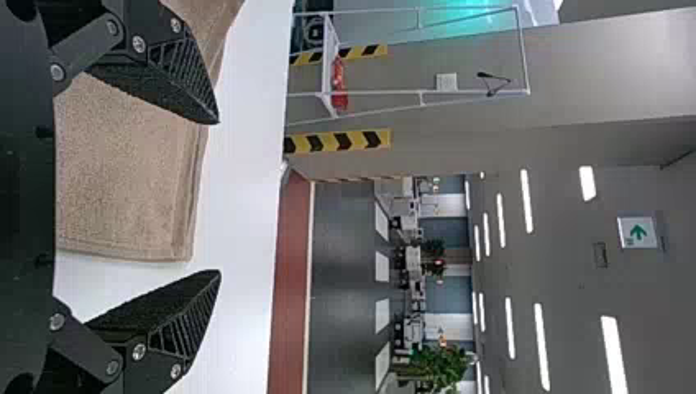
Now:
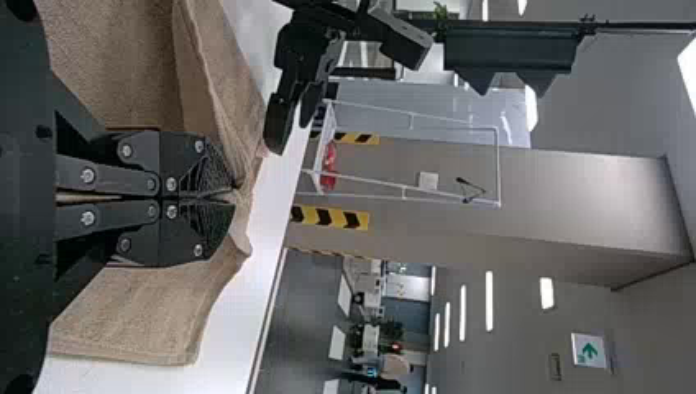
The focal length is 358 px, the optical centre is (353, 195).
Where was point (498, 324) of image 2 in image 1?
[538, 224]
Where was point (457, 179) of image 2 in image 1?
[478, 74]
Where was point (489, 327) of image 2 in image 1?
[530, 229]
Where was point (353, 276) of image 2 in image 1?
[387, 202]
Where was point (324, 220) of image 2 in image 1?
[344, 144]
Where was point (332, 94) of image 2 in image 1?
[328, 5]
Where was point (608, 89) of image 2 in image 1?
out of view
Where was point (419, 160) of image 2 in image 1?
[433, 61]
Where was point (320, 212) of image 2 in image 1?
[339, 136]
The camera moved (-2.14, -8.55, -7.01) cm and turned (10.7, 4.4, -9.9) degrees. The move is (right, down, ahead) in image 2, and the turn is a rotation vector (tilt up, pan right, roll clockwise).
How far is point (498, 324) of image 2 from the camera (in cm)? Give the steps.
Match in image 1: (538, 224)
Lens distortion: small
Corrected for the turn = (538, 224) rotated by (-10.7, -4.4, 9.9) degrees = (498, 320)
Parallax in y = 320 - 324 = -4 px, too small to triangulate
Depth by eye ≈ 566.0 cm
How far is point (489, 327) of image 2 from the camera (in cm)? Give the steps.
Match in image 1: (530, 229)
Lens distortion: small
Corrected for the turn = (530, 229) rotated by (-10.7, -4.4, 9.9) degrees = (490, 324)
Parallax in y = 324 - 327 = -3 px, too small to triangulate
Depth by eye ≈ 603.3 cm
